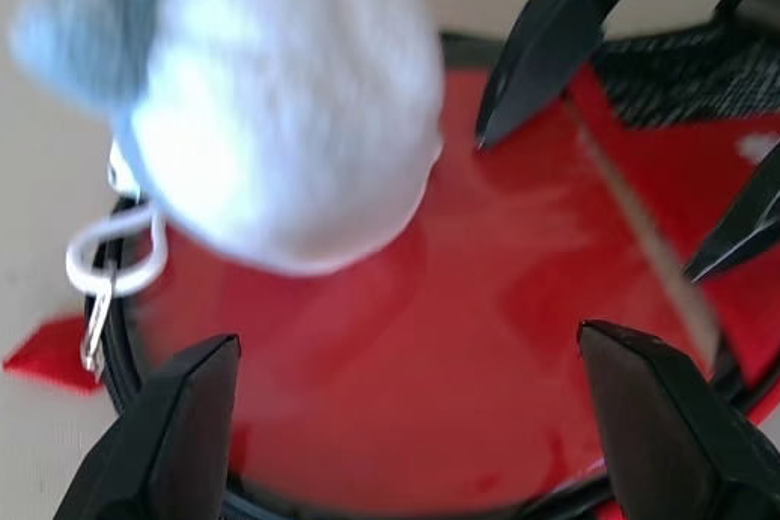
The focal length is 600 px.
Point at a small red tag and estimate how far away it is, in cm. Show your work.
Pixel: (45, 356)
Opposite edges: (9, 373), (79, 354)
Apparent size = √((79 − 9)² + (373 − 354)²) = 73 px
True size ≈ 2.0 cm
Distance from the camera = focal length × true size / apparent size = 600 × 2.0 / 73 = 16.4 cm
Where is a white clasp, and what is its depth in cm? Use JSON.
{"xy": [110, 256], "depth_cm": 17.7}
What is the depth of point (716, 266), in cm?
13.9
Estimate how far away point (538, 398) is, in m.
0.162
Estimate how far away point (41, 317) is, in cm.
18.5
